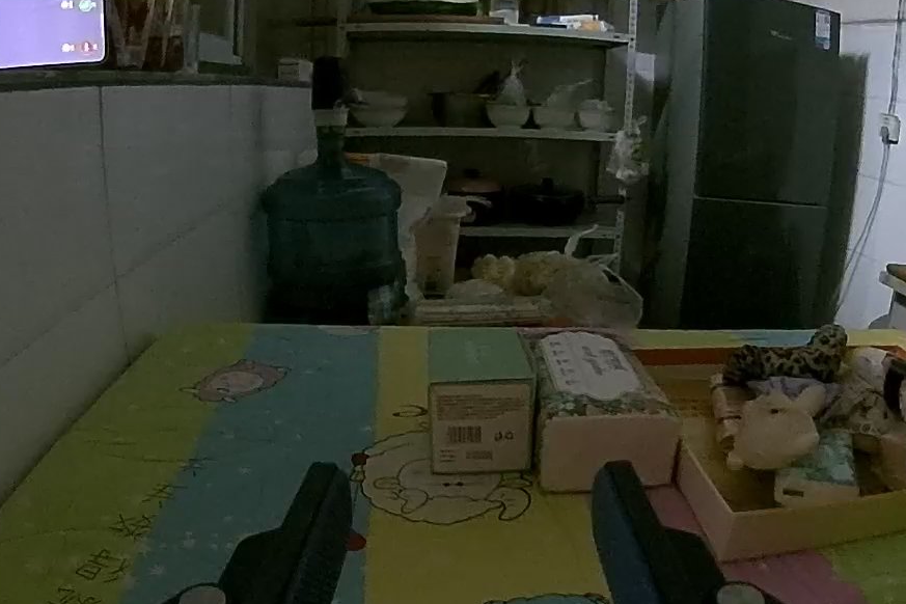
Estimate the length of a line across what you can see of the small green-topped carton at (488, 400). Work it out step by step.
True size ≈ 6.4 cm
Edges: (429, 400), (533, 400)
Size in pixels = 533 − 429 = 104 px
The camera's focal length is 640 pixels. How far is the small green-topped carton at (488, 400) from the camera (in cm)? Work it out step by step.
Depth = focal length × true size / size in pixels = 640 × 6.4 / 104 = 39.4 cm
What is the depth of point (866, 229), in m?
2.070
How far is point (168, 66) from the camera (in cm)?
64.3
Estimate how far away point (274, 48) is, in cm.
151.4
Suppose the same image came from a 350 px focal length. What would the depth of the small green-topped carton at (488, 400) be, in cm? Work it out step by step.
Depth = focal length × true size / size in pixels = 350 × 6.4 / 104 = 21.5 cm
